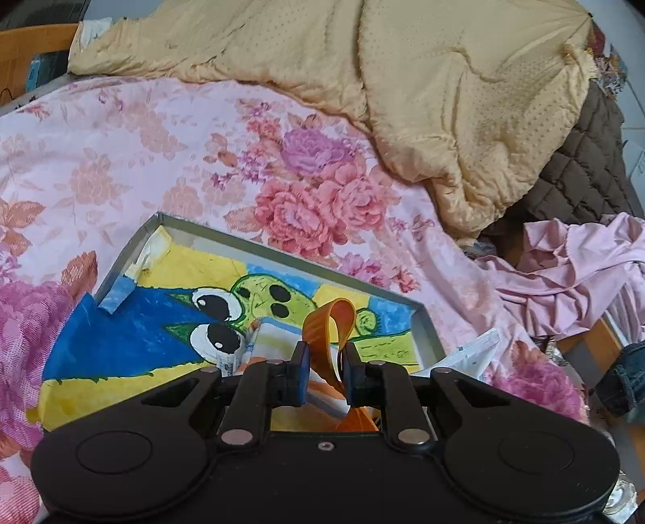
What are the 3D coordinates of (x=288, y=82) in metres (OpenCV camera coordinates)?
(-0.073, -0.385, 0.502)

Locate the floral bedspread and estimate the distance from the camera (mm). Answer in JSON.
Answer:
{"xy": [121, 161], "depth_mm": 291}

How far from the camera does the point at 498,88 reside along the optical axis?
61.3cm

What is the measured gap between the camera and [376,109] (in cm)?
55.2

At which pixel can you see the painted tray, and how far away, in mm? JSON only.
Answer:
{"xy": [423, 323], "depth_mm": 378}

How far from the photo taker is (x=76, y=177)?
222 millimetres

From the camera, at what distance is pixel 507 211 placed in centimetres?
61.8

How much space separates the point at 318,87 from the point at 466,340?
538 millimetres

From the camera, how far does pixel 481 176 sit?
1.835 ft

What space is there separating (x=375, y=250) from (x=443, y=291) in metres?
0.13

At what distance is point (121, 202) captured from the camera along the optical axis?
26.6 centimetres

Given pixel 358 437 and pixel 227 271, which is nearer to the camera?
pixel 358 437

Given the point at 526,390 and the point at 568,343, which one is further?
the point at 568,343

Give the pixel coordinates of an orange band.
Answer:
(340, 321)

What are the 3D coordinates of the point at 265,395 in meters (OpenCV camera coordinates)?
(-0.017, 0.033, 0.080)

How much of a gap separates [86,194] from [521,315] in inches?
25.12

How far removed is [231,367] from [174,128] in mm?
376

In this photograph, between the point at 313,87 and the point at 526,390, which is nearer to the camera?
the point at 526,390

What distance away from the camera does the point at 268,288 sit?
1.055ft

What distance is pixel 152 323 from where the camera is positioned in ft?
0.74
